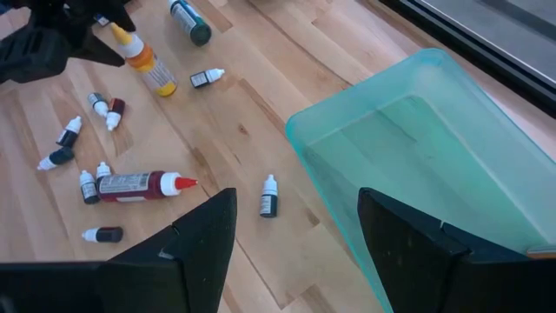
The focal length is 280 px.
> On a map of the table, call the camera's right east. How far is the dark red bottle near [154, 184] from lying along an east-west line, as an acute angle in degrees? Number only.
3
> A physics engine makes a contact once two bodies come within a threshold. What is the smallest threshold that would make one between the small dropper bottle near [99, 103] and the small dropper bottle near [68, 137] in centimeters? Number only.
2.4
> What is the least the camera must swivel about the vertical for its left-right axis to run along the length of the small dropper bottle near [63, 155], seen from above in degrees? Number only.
30
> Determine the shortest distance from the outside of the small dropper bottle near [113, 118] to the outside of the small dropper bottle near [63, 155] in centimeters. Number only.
6.0
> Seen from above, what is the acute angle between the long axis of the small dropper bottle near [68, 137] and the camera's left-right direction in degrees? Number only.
73
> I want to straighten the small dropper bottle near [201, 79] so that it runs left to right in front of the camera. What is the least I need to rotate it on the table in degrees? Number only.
22
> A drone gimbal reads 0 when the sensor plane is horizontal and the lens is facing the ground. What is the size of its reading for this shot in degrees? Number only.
24
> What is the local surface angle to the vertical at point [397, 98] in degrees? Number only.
90
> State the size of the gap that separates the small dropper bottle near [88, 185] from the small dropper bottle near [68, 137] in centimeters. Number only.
5.9
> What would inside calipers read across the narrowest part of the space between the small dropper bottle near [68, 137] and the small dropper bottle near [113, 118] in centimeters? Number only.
5.1
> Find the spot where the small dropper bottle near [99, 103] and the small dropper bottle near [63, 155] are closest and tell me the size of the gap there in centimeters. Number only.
6.1
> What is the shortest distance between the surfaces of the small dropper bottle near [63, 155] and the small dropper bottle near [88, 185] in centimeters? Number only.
4.2
